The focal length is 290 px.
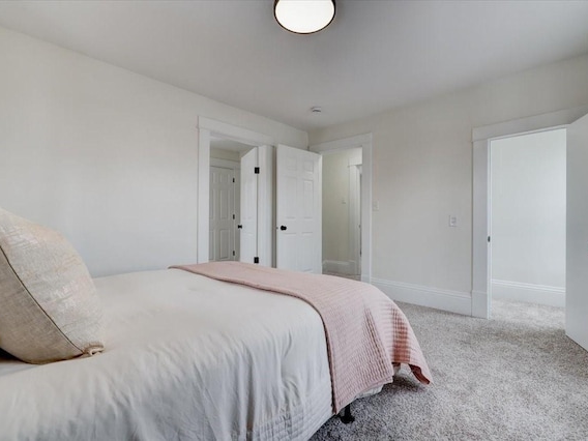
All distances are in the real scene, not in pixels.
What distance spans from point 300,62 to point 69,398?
273 centimetres

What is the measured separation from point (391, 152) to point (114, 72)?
317 centimetres

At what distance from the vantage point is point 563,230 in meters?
3.44

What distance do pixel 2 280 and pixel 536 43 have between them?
3489 millimetres

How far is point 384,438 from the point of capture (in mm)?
1341

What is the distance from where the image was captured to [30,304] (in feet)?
2.58

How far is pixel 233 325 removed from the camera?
104 cm

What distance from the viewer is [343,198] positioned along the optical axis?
5.44 meters

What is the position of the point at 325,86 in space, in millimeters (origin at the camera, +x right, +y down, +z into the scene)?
(344, -1440, 3059)

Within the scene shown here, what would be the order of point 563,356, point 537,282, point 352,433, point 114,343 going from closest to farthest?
1. point 114,343
2. point 352,433
3. point 563,356
4. point 537,282

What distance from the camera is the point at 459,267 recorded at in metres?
3.13

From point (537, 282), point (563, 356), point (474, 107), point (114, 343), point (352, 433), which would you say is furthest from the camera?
point (537, 282)

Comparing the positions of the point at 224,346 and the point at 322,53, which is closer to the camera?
the point at 224,346

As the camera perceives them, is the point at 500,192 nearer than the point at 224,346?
No

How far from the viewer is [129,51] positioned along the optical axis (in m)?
2.51

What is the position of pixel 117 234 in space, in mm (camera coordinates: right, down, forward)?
(-1659, 131, 2764)

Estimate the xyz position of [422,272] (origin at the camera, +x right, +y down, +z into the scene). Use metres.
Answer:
(1.57, 0.63, 3.41)

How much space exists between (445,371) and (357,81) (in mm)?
2686

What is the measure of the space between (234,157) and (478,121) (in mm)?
4435

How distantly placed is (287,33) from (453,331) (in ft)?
9.59

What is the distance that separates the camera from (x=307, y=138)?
4724mm

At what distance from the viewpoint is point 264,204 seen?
4.15m

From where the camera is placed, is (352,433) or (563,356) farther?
(563,356)
